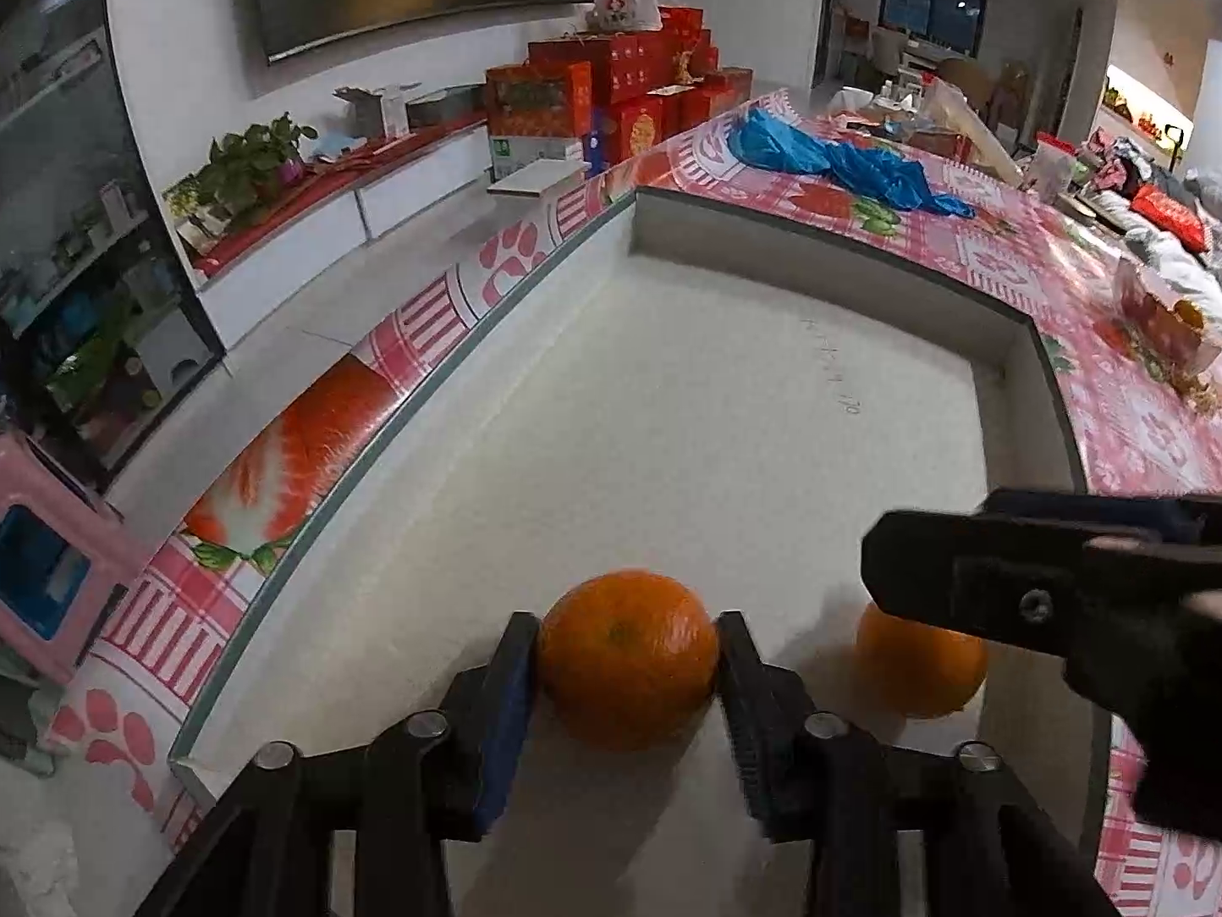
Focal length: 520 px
Question: How wide should I open the fingers to get around the brownish round fruit near (x=629, y=648)? Reply in plain English.
Answer: I'd put it at 37 mm.

Question: For this image, determine the depth of the brownish round fruit near (x=629, y=648). Reply in plain English.
Answer: Estimated at 97 mm.

Question: What is the distance between the blue cloth near (x=770, y=144) and the brownish round fruit near (x=629, y=648), measured point to point? Reply in plain English.
Answer: Close to 419 mm.

